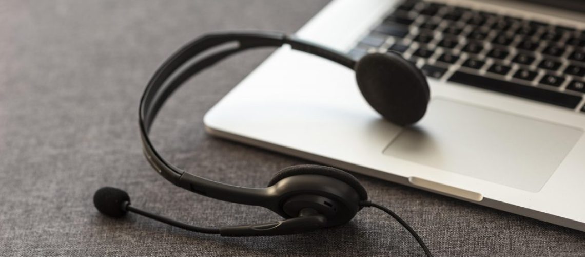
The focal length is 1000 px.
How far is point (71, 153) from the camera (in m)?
0.667
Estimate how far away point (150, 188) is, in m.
0.630
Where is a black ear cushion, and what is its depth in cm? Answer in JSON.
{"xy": [323, 172], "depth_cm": 54.5}
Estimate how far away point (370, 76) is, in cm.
62.6
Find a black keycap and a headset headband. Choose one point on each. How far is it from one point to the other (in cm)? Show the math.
Black keycap: pixel (517, 89), depth: about 66.6 cm
Headset headband: pixel (203, 62), depth: about 68.8 cm
Gap across the image: about 21.1 cm
Depth gap = 68.8 - 66.6 = 2.2 cm
Straight-line distance = sqrt(gap across the image^2 + depth gap^2) = sqrt(21.1^2 + 2.2^2) = 21.2 cm
